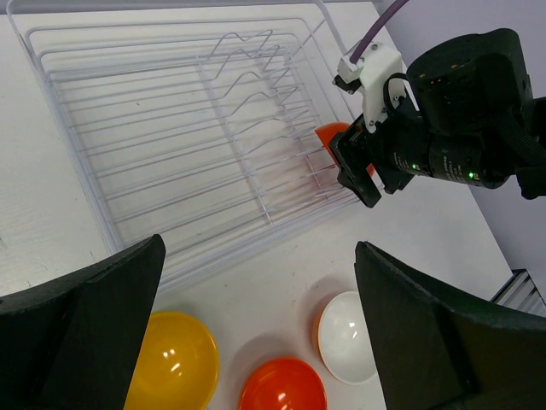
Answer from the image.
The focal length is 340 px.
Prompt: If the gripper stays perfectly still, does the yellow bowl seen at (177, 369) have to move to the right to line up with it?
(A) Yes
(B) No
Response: (A) Yes

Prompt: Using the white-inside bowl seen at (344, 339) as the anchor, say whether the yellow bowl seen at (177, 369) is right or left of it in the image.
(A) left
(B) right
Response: (A) left

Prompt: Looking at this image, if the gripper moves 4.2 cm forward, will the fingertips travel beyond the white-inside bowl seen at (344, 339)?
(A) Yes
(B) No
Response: (B) No

